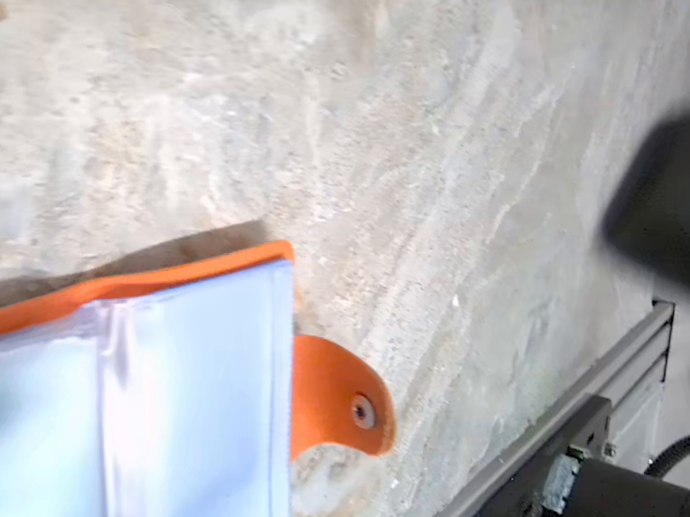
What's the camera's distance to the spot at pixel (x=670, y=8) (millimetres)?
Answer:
561 millimetres, roughly.
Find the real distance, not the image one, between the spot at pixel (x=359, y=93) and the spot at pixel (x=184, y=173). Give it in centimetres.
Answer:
Close to 8.8 centimetres.
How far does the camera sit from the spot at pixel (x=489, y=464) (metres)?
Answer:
The depth is 0.393 metres.
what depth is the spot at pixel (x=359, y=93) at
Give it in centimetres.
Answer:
Approximately 22.9 centimetres.
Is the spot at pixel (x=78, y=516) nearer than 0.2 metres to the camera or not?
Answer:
yes
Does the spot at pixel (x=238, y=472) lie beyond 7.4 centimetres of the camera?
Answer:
yes
